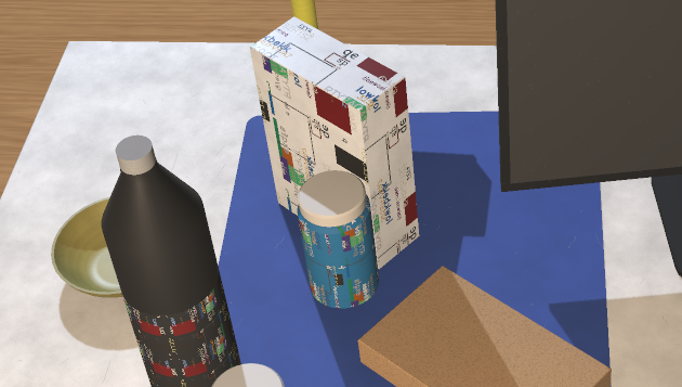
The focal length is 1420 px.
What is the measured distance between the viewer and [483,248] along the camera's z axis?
1.45 metres

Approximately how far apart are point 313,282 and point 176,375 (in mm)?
185

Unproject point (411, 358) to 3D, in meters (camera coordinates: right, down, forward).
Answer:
(0.065, 0.152, 1.310)

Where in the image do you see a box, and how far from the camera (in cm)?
(338, 125), 133.1 cm

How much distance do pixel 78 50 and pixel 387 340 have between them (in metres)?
0.64

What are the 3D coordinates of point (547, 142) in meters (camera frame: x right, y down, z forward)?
(0.195, -0.048, 1.350)

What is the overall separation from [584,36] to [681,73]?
10.4 centimetres

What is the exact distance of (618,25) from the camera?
1.25 meters

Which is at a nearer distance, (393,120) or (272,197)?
(393,120)

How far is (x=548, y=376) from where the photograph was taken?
1.28m

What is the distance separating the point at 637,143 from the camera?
1356mm

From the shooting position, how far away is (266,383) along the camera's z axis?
1.22 m

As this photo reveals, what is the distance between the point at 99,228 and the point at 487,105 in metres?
0.45

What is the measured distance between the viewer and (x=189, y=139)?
161.0 cm

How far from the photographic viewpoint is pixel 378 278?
141.2cm

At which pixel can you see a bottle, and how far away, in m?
(169, 281), 1.188 m

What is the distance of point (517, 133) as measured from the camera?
4.398ft
